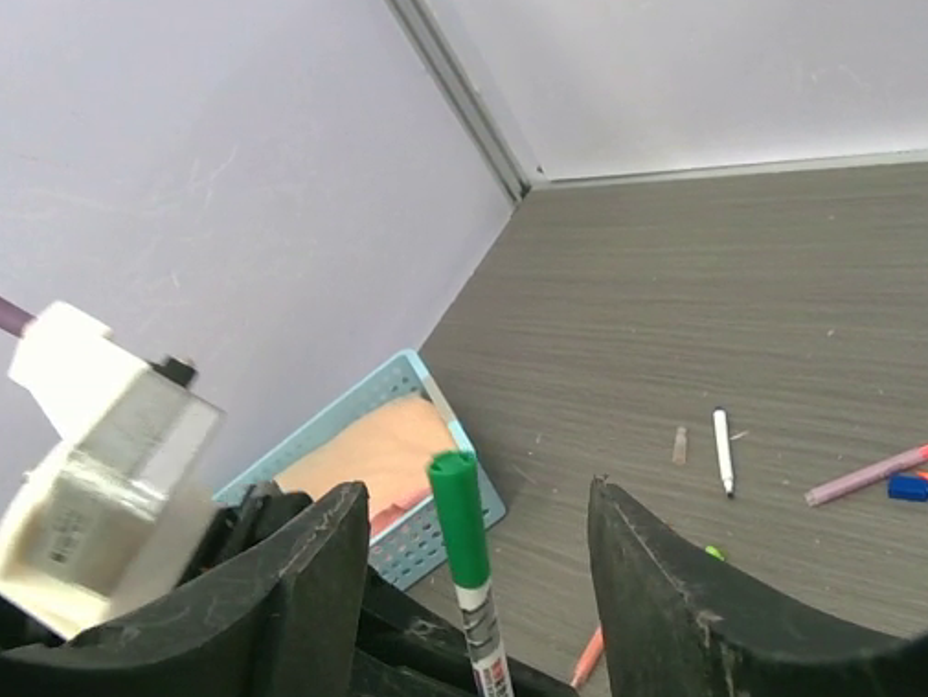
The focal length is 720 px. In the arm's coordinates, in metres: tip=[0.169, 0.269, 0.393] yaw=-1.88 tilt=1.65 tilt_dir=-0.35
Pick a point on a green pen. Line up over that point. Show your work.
Green pen: at (452, 468)
Going straight down, the gripper lands: below the image
Gap right in the image: about -0.013 m
Gap up in the image: about 0.021 m
Image right, in the arm's axes = (cos(yaw), sin(yaw)) = (cos(-1.88), sin(-1.88)) = (-0.304, -0.953)
Image up, in the arm's axes = (-sin(yaw), cos(yaw)) = (0.953, -0.304)
Move = gap right * image right + gap up * image up = -0.013 * (-0.304, -0.953) + 0.021 * (0.953, -0.304) = (0.024, 0.006) m
Target = tip + move = (0.169, 0.269) + (0.024, 0.006) = (0.193, 0.275) m
Distance to move = sqrt(0.024^2 + 0.006^2) = 0.025 m
Lined up to begin with (within 0.02 m)? 0.025 >= 0.02, so no
